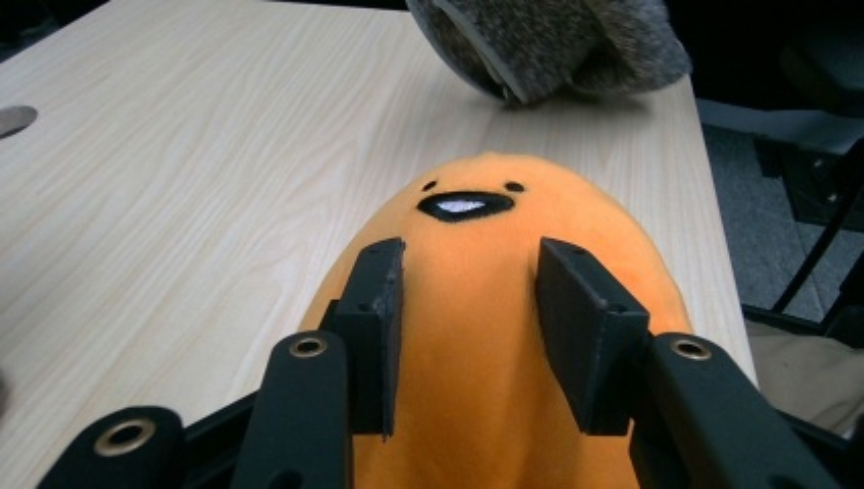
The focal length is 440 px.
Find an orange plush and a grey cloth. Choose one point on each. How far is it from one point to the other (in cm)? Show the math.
Orange plush: pixel (488, 432), depth: about 8.2 cm
Grey cloth: pixel (526, 47), depth: about 28.1 cm
Difference across the image: about 16.8 cm
Depth difference = 28.1 - 8.2 = 19.9 cm
Straight-line distance = sqrt(difference across the image^2 + depth difference^2) = sqrt(16.8^2 + 19.9^2) = 26.0 cm
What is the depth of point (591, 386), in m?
0.070
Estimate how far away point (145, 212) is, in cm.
27.2
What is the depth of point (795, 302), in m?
0.978
